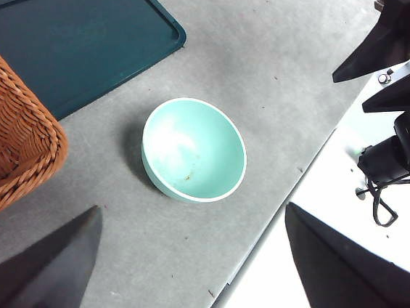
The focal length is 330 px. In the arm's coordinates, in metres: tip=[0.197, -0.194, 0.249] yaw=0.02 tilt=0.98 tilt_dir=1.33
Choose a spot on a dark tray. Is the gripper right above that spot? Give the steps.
Dark tray: at (74, 40)
Where the gripper would land: (107, 295)
Gap right in the picture ~ -0.082 m
Gap up in the picture ~ 0.279 m
Picture right, in the arm's axes = (cos(yaw), sin(yaw)) = (cos(0.02), sin(0.02)) = (1.000, 0.020)
Picture up, in the arm's axes = (-sin(yaw), cos(yaw)) = (-0.020, 1.000)
Move = gap right * picture right + gap up * picture up = -0.082 * (1.000, 0.020) + 0.279 * (-0.020, 1.000) = (-0.088, 0.277) m
Target = tip + move = (0.197, -0.194) + (-0.088, 0.277) = (0.109, 0.083) m
Distance to move = sqrt((-0.088)**2 + 0.277**2) = 0.291 m
Lined up (within 0.02 m)? 0.291 >= 0.02, so no
